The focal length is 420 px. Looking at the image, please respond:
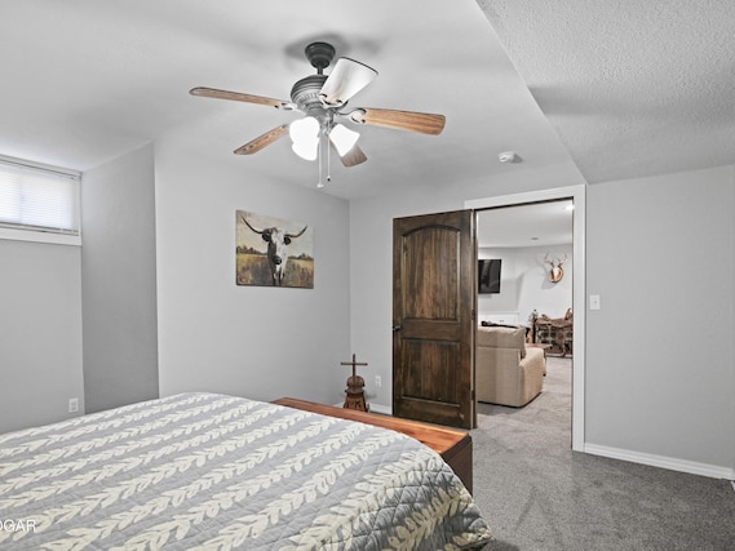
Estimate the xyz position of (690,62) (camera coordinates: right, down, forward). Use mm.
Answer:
(1205, -798, 1619)

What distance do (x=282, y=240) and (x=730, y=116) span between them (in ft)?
10.2

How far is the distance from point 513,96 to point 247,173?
218 cm

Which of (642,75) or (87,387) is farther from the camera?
(87,387)

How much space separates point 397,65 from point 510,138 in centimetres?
130

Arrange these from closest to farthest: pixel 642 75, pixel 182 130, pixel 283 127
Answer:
pixel 642 75
pixel 283 127
pixel 182 130

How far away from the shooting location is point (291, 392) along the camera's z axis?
388cm

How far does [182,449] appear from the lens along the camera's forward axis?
1.49m

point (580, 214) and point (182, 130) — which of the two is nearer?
point (182, 130)

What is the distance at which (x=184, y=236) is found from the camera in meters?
3.01

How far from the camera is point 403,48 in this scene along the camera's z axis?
70.8 inches

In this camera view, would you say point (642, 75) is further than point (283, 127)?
No

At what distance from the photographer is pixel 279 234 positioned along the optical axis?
379cm

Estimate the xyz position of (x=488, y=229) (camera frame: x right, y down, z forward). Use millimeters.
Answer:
(2012, -777, 7094)

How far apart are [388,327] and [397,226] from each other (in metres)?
1.05

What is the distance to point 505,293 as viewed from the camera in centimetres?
939

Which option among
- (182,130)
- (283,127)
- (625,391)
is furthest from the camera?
(625,391)

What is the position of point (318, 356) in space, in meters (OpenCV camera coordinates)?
(-0.50, 0.82, 4.22)

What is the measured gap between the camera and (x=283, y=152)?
3174 mm

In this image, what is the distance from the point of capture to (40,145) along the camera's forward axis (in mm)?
2855

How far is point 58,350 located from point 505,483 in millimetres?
3483

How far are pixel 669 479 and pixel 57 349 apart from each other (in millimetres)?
4578

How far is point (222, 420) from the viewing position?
1.85 metres
